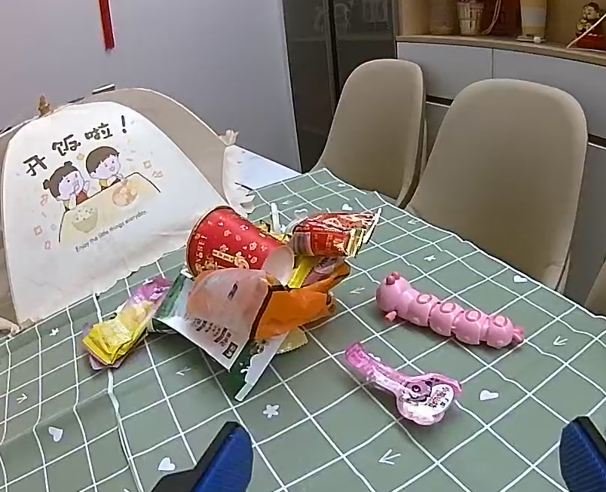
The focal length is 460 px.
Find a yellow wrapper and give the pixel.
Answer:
(119,338)

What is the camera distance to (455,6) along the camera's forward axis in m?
1.329

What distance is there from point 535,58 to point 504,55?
0.103 metres

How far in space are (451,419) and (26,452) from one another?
15.37 inches

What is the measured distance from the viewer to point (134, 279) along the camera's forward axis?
601mm

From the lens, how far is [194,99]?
6.801 feet

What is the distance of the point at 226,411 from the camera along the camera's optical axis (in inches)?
14.50

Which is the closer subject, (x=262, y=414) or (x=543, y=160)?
(x=262, y=414)

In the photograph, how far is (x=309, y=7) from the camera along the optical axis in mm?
1845

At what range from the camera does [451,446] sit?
0.297 metres

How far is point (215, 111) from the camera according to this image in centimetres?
214.4

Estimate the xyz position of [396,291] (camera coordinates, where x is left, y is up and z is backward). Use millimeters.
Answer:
(-88, -43, -429)

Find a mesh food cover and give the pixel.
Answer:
(93, 199)

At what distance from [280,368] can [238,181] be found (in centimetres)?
52.6

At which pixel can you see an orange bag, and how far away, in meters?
(289, 304), 0.350 meters

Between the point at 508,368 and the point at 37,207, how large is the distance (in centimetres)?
62.1

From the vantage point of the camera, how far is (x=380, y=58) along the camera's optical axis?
1577 millimetres

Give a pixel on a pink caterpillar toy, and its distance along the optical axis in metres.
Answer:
[447, 312], 0.395 metres

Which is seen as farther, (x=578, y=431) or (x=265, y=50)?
(x=265, y=50)

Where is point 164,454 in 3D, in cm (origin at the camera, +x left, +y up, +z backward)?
(11.9, -16.1, -33.6)

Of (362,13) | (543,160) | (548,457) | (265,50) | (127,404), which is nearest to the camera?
(548,457)

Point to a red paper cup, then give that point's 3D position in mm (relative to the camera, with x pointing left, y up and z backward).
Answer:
[228,248], at (66, -1, -406)
